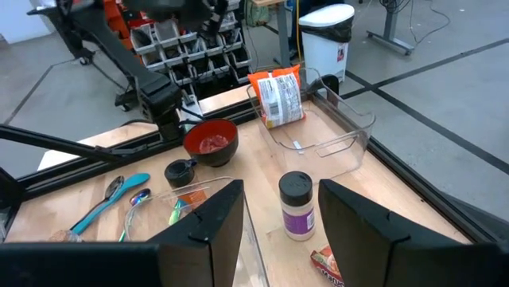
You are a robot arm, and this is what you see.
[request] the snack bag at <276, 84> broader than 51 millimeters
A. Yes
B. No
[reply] A
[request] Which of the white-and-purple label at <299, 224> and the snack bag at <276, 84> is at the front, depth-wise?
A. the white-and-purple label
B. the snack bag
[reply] A
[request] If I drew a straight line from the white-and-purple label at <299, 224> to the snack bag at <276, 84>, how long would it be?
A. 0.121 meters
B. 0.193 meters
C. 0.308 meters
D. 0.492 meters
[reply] C
